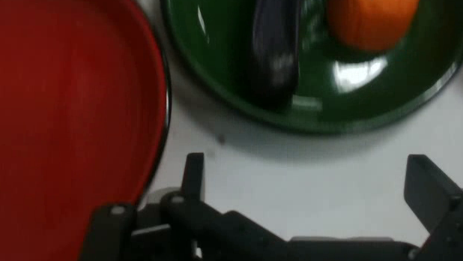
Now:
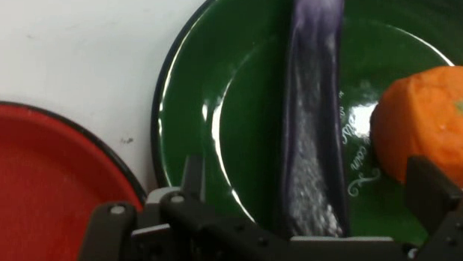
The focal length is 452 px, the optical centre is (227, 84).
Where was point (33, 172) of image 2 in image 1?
[59, 7]
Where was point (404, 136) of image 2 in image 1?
out of view
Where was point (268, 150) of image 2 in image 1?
[245, 11]
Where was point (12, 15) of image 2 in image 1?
out of view
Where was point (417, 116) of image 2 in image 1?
out of view
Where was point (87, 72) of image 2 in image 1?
out of view
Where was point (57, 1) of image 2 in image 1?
out of view
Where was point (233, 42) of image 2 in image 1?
out of view
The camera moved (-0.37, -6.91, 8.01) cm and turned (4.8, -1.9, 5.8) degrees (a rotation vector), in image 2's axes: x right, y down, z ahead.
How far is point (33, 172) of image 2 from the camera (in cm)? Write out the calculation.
Same point in image 1: (59, 7)
Lens distortion: small
Corrected for the turn = (59, 7) rotated by (-4.8, 1.9, -5.8) degrees = (72, 62)
Parallax in y = 62 - 172 = -110 px
Pixels from centre = 62 - 84 = -22 px
Depth = (focal length * move down - pixels from centre * move ahead) / parallax = (452 * (-6.91) - (-22) * 8.01) / (-110) = (-3123.32 - (-176.22)) / (-110) = -2947.1 / (-110) = 26.8 cm
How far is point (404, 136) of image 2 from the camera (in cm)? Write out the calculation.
Same point in image 1: out of view, so can't triangulate
Depth: about 23.3 cm
